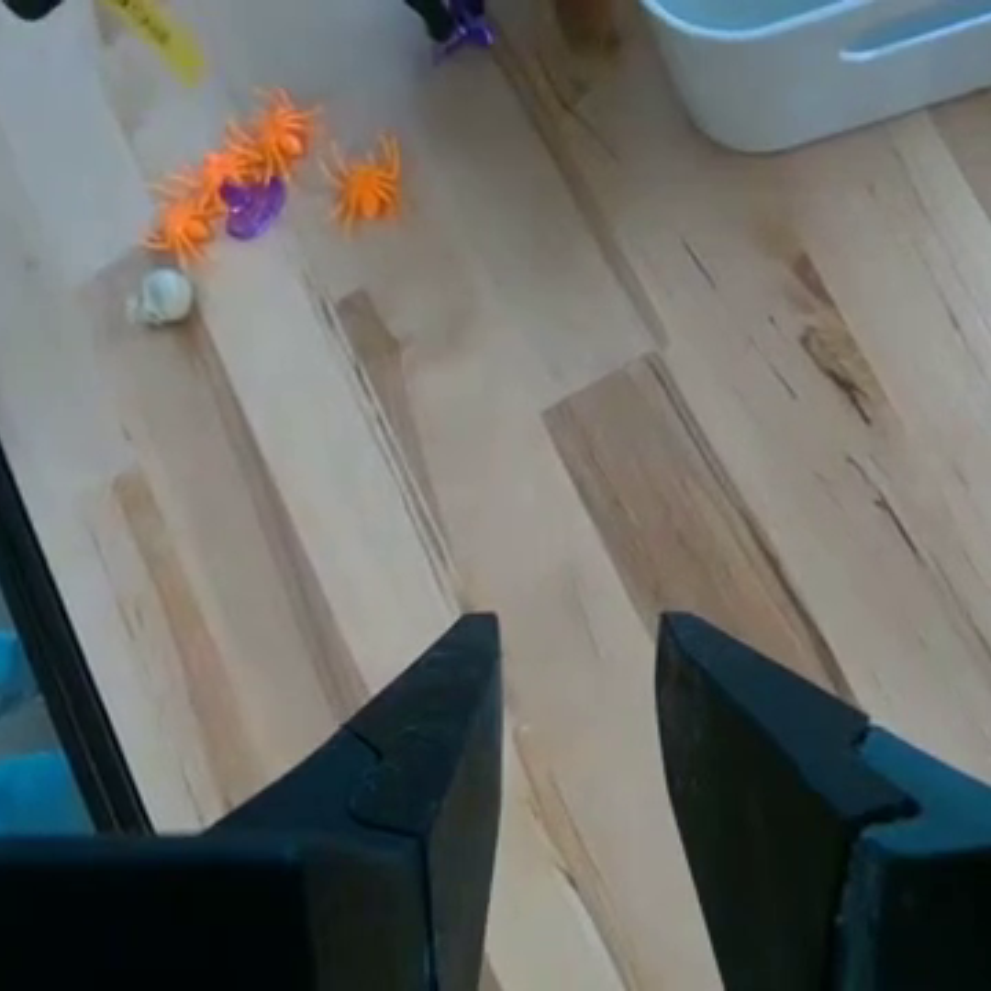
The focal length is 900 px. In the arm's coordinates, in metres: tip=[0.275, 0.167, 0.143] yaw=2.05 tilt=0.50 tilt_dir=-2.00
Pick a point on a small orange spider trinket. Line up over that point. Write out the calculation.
Small orange spider trinket: pixel (364, 180)
Where the gripper would land: (720, 578)
Gap right in the image ≈ -0.109 m
Gap up in the image ≈ 0.126 m
Image right, in the arm's axes = (cos(yaw), sin(yaw)) = (cos(2.05), sin(2.05)) = (-0.461, 0.887)
Image up, in the arm's axes = (-sin(yaw), cos(yaw)) = (-0.887, -0.461)
Move = gap right · image right + gap up · image up = -0.109 · (-0.461, 0.887) + 0.126 · (-0.887, -0.461) = (-0.062, -0.155) m
Goal = tip + move = (0.275, 0.167) + (-0.062, -0.155) = (0.213, 0.012) m
Length of the move = √((-0.062)² + (-0.155)²) = 0.167 m
Lined up before moving (within 0.02 m)? 0.167 ≥ 0.02, so no
